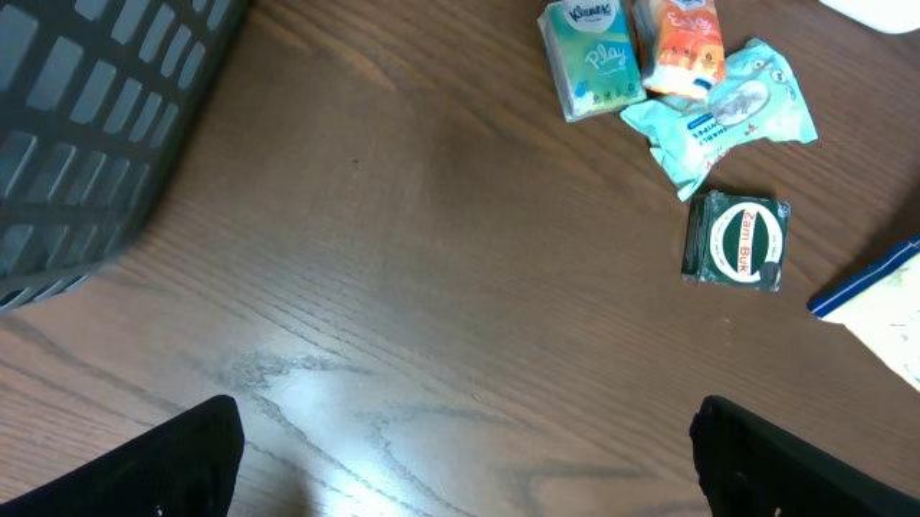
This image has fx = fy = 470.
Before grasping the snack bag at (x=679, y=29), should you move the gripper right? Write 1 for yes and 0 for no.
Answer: 1
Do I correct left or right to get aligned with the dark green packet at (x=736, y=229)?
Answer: From the hand's current position, the dark green packet at (x=736, y=229) is to the right.
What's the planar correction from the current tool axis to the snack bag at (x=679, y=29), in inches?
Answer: To center the snack bag at (x=679, y=29) on the tool axis, the gripper moves 5.3 inches to the right and 2.9 inches up.
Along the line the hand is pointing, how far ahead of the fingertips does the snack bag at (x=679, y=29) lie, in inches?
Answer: To be level with the snack bag at (x=679, y=29), the gripper must still advance 9.9 inches.
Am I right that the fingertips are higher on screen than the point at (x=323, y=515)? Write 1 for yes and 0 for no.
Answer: 1.
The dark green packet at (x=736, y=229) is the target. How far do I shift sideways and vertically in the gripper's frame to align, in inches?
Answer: To line the gripper up with the dark green packet at (x=736, y=229) in its own frame, it should move 7.5 inches to the right and 2.0 inches down.
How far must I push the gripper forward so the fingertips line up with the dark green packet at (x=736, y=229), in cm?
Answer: The remaining forward travel before the fingers are even with the dark green packet at (x=736, y=229) is 22.8 centimeters.
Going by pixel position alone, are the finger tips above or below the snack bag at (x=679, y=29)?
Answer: In the photo, the finger tips are below the snack bag at (x=679, y=29).
